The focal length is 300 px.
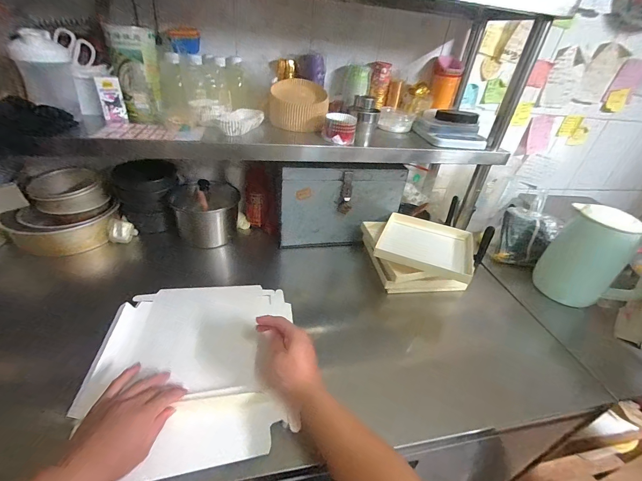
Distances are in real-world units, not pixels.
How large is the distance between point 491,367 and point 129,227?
1.136m

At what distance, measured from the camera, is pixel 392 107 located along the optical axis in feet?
3.023

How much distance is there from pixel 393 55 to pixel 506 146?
0.571 metres

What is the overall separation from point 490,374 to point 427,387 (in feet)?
0.661

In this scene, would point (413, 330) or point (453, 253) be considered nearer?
point (453, 253)

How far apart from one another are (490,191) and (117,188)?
1111mm

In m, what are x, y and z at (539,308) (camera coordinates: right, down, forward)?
(0.628, 0.195, 0.867)

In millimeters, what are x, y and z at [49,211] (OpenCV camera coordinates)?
(-723, -78, 804)

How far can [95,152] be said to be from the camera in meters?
0.938

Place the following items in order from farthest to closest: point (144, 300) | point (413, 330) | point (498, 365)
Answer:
point (413, 330) → point (498, 365) → point (144, 300)

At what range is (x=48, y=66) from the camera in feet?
2.055

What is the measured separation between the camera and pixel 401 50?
2.909 ft

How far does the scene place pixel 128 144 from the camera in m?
1.058

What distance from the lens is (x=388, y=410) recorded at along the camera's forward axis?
1.025 meters

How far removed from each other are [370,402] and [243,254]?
0.665 m

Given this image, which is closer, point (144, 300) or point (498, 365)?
point (144, 300)

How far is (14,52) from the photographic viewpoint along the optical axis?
568 mm

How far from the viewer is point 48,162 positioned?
0.799 metres

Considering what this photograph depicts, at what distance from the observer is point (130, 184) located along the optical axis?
2.786ft

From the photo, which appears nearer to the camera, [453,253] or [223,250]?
[453,253]

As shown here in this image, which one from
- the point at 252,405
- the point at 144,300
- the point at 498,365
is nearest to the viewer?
the point at 252,405

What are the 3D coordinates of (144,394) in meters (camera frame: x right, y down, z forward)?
(-0.256, 0.222, 0.437)

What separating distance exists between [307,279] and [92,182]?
653mm
